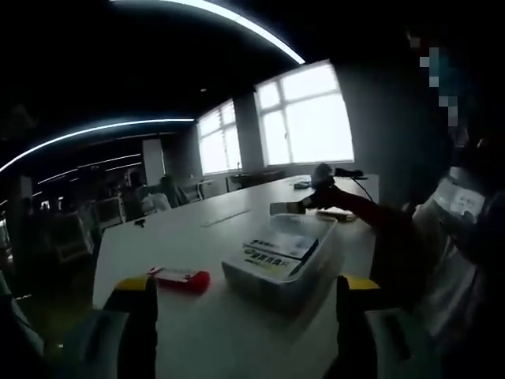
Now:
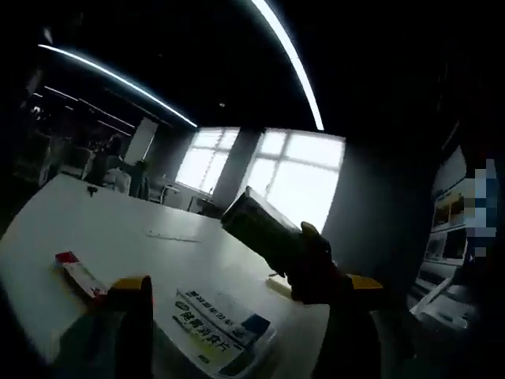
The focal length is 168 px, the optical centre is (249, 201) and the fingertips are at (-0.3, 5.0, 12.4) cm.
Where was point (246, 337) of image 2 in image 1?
[300, 253]
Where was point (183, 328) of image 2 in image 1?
[254, 263]
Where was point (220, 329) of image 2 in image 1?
[280, 254]
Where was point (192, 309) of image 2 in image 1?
[257, 250]
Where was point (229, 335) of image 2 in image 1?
[287, 256]
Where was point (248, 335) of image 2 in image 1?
[301, 251]
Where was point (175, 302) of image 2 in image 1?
[244, 251]
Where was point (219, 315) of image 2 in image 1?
[277, 246]
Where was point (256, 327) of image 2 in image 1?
[305, 244]
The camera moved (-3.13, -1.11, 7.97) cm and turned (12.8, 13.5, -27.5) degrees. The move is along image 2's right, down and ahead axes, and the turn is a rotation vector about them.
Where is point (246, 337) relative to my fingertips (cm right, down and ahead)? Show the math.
Same point in image 1: (300, 253)
Lens distortion: too large to triangulate
Estimated depth: about 15.1 cm
Right of the camera: about -0.4 cm
Down from the camera: about 16.2 cm
From the fingertips = (right, down, depth) - fingertips = (-0.4, 16.2, 15.1) - (-0.3, 5.0, 12.4) = (-0.1, 11.2, 2.7) cm
Would the fingertips close on that exact spot? no
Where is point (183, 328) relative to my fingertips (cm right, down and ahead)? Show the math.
Same point in image 1: (254, 263)
Lens distortion: too large to triangulate
Estimated depth: about 13.1 cm
Right of the camera: about -7.1 cm
Down from the camera: about 13.6 cm
From the fingertips = (right, down, depth) - fingertips = (-7.1, 13.6, 13.1) - (-0.3, 5.0, 12.4) = (-6.8, 8.6, 0.7) cm
Would the fingertips close on that exact spot? no
